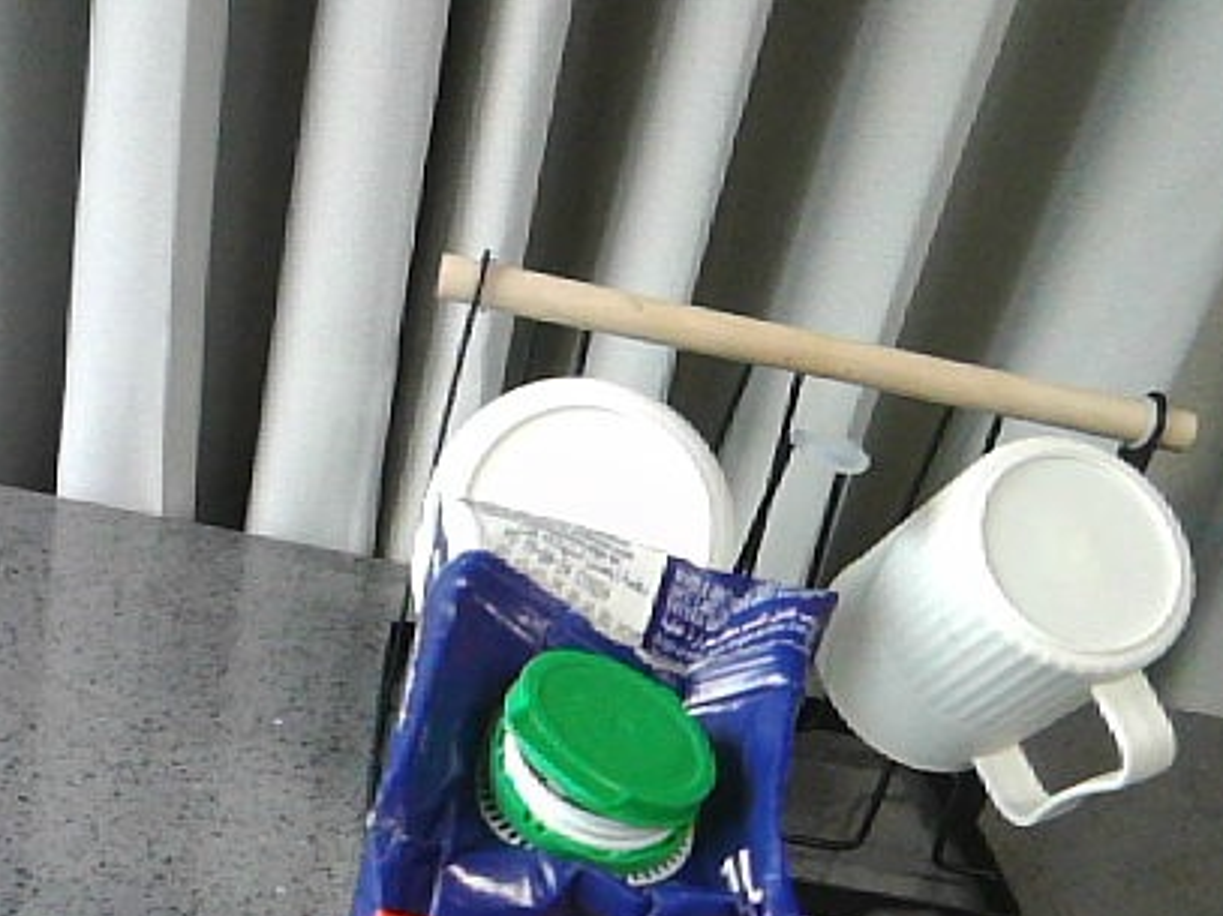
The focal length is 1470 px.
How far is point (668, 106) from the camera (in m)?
0.567
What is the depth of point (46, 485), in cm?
68.8
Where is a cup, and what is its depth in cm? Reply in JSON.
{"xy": [1023, 599], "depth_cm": 41.8}
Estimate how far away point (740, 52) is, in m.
0.553
